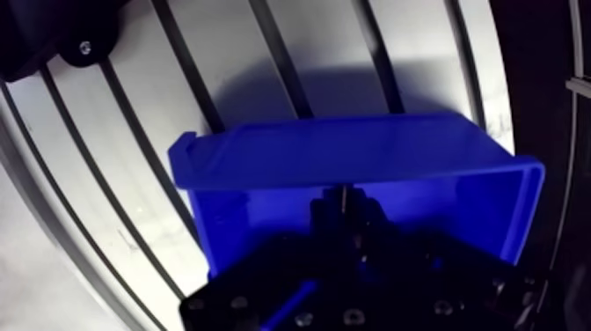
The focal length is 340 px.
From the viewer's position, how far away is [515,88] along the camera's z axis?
1.006 metres

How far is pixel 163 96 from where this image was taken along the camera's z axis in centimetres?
18.7

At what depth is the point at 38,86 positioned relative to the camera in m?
0.187

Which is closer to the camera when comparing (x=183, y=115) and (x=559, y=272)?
(x=183, y=115)

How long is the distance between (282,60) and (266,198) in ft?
0.278

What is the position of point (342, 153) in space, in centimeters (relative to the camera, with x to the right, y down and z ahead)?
(2.5, -0.6, 13.8)

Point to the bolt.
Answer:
(341, 196)

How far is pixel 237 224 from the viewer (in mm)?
208

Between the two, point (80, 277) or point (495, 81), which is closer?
point (495, 81)

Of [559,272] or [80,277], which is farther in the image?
[559,272]

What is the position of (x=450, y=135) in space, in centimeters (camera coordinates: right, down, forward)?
(8.0, -1.6, 14.6)

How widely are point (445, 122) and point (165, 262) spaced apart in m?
0.217

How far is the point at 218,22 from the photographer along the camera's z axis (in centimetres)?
16.6

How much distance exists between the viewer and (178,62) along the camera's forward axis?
178 mm

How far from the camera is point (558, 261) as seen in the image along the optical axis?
1347 mm

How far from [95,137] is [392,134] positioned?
0.604 feet

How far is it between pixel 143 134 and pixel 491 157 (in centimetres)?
19.5

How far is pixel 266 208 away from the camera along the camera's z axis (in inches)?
8.41
